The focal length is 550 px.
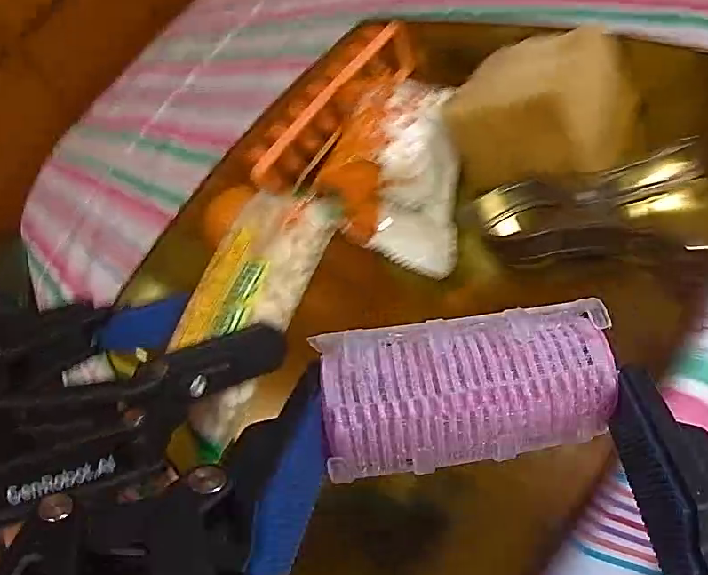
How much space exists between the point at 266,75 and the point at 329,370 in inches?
16.74

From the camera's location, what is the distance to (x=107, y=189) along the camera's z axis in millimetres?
537

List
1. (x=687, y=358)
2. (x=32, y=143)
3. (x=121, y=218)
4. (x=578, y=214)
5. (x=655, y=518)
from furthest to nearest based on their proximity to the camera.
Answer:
(x=32, y=143) > (x=121, y=218) > (x=578, y=214) > (x=687, y=358) > (x=655, y=518)

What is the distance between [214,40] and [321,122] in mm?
388

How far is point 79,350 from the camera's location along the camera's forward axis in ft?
0.700

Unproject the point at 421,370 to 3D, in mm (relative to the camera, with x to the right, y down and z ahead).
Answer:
(15, 19, 123)

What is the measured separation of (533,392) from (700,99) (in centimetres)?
18.6

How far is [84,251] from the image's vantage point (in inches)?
19.17

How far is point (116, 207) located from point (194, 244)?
232 mm

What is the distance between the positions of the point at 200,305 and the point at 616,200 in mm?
180

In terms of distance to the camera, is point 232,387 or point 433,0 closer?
point 232,387

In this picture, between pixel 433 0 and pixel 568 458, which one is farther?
pixel 433 0

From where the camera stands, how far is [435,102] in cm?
25.4

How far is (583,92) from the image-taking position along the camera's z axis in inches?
8.07

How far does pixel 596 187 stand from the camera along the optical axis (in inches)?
8.29

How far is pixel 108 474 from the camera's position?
0.478 feet

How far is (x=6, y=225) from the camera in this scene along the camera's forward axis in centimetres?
79.8

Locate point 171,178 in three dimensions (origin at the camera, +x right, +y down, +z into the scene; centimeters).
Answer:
(-16.6, -9.2, 46.7)

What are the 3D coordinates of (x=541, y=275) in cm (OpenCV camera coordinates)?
(8.4, -0.5, 23.8)

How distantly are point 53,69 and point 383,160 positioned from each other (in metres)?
0.797

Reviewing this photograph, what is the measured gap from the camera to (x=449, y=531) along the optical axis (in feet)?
0.672

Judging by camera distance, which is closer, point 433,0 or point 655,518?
point 655,518

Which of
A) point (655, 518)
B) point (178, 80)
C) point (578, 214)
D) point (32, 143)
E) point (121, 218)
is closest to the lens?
point (655, 518)
